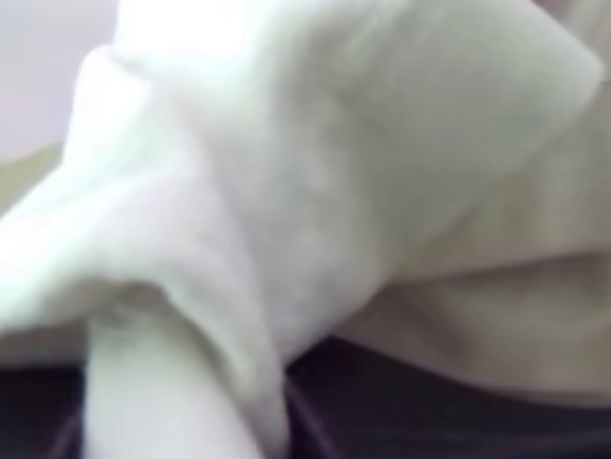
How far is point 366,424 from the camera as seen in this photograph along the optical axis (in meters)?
0.056

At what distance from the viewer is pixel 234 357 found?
0.065 meters

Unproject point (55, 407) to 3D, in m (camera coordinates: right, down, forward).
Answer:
(-0.023, 0.017, 0.056)

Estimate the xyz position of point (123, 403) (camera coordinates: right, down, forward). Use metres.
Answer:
(-0.017, 0.017, 0.058)

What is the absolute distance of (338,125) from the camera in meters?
0.089

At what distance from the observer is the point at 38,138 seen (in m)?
1.007

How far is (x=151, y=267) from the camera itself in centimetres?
6.3

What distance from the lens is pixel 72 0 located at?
0.606 m

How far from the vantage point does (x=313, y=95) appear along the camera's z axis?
0.284 feet

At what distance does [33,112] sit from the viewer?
0.896 meters

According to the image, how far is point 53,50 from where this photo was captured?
2.332 feet

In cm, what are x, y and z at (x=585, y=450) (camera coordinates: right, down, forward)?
(2.2, 1.7, 4.5)
